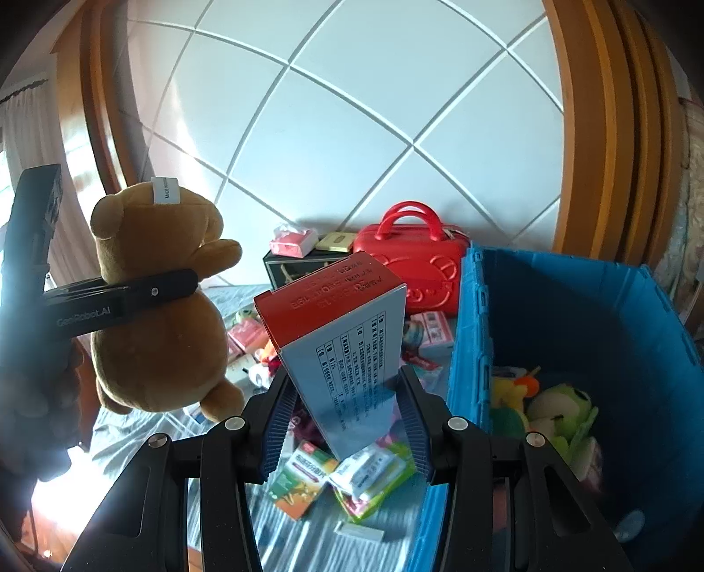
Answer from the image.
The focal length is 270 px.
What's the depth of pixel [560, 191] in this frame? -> It's roughly 58.1 centimetres from the lens.
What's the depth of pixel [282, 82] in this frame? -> It's roughly 57.2 centimetres from the lens.
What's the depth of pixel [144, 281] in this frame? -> It's roughly 13.5 centimetres from the lens.
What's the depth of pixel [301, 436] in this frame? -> It's roughly 46.6 centimetres from the lens.
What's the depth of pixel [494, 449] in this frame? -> It's roughly 6.4 centimetres from the lens.
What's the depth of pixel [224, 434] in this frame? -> It's roughly 7.0 centimetres from the lens.
